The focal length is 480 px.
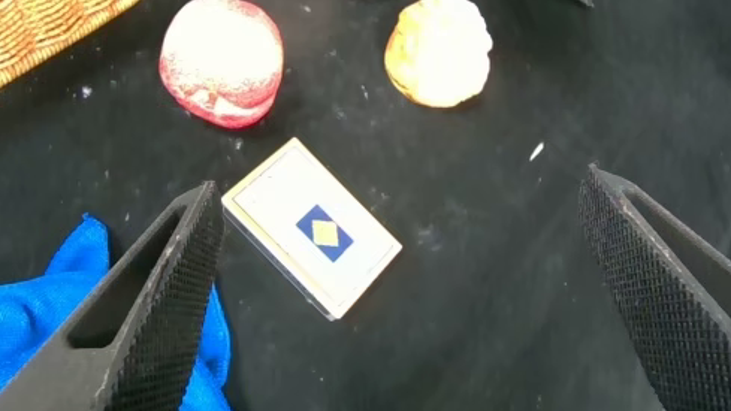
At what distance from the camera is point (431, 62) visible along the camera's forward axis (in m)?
0.334

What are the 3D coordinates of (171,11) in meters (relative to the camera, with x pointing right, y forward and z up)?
(-0.127, 0.314, 0.127)

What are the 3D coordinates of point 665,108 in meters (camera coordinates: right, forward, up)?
(0.286, 0.459, 0.092)

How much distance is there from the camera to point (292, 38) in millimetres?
340

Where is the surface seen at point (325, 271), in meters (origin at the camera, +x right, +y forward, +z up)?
(-0.023, 0.281, -0.038)

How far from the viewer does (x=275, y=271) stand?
0.288m

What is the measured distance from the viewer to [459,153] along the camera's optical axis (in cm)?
36.1

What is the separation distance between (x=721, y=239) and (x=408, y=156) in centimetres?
31.0

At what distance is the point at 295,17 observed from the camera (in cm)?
34.6

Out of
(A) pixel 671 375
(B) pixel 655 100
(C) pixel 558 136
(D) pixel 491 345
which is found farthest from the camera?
(B) pixel 655 100

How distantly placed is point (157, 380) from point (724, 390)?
0.301ft

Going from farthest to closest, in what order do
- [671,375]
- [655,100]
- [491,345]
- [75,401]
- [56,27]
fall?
[655,100] > [491,345] > [56,27] > [671,375] > [75,401]

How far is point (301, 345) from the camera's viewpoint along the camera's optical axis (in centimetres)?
27.9

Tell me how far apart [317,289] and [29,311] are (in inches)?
5.40

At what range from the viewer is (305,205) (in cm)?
28.9

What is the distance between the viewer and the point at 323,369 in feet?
0.916

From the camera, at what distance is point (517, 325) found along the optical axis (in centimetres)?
33.4

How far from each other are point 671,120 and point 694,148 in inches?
1.34

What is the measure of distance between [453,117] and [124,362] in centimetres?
32.8

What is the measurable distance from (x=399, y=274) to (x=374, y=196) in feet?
0.179

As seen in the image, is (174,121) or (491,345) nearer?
(174,121)

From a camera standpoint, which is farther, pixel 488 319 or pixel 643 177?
pixel 643 177

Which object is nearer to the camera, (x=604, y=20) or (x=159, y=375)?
(x=159, y=375)
